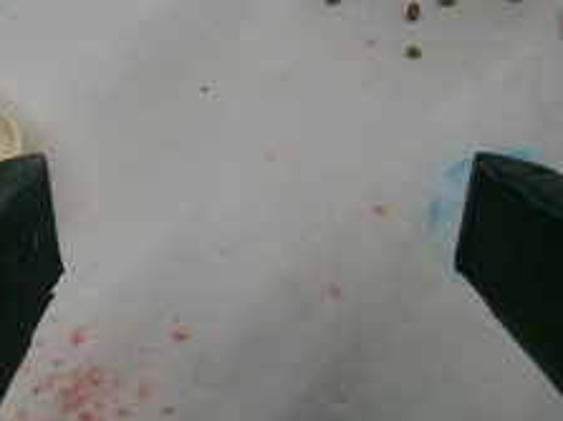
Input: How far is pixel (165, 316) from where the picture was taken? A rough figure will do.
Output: 6 inches.
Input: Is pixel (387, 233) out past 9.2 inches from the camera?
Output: Nope.
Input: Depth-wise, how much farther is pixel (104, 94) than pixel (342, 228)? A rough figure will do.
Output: 2 inches.
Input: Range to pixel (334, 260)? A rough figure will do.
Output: 6 inches.
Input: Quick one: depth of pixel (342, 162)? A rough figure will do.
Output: 7 inches.
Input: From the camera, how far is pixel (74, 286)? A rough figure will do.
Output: 7 inches.
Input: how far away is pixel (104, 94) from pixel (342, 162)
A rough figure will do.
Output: 4 inches.
